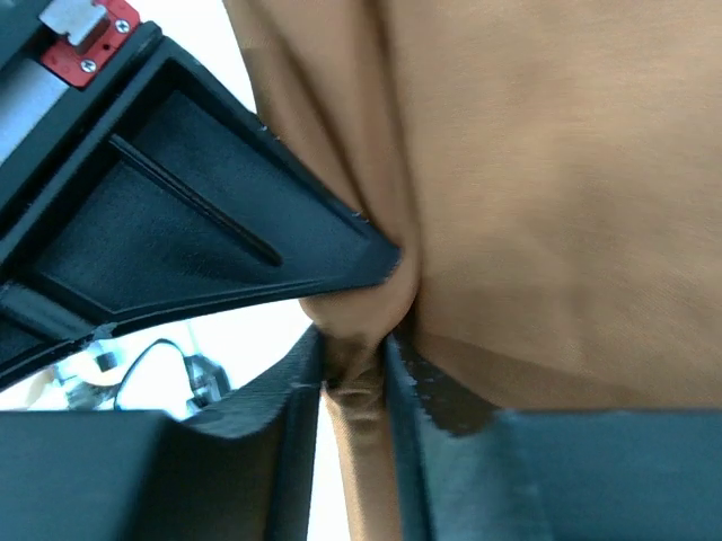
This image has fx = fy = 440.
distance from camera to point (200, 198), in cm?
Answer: 10.4 centimeters.
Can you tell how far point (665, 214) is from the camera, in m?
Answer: 0.082 meters.
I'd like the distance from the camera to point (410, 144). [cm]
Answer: 12.1 centimeters.
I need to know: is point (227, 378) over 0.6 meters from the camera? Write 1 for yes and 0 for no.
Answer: 0
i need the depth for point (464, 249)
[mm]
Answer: 117 millimeters.
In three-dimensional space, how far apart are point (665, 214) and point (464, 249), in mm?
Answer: 46 millimeters.
